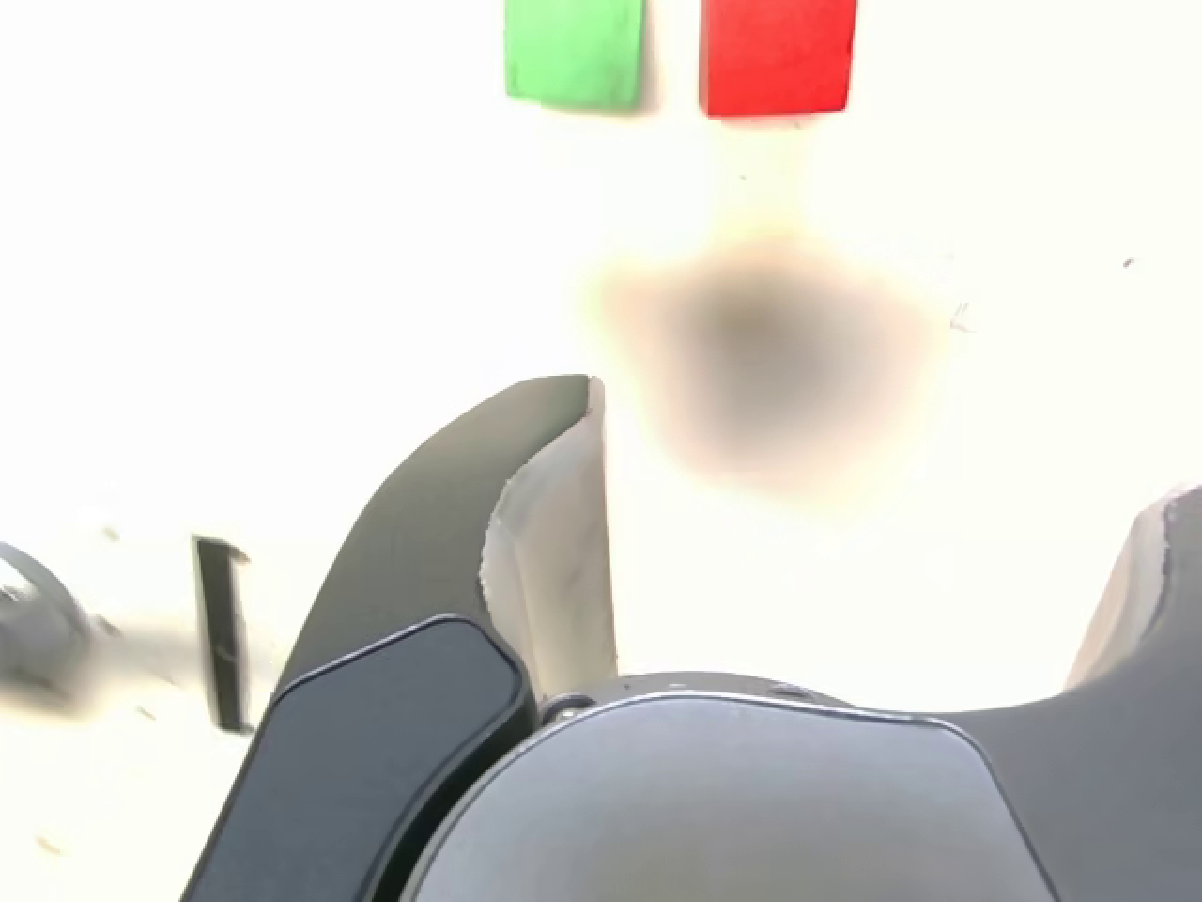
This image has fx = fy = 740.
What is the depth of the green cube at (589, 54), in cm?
20.8
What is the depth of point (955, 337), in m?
0.287
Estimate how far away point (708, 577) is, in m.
0.355
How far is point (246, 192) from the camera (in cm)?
27.0
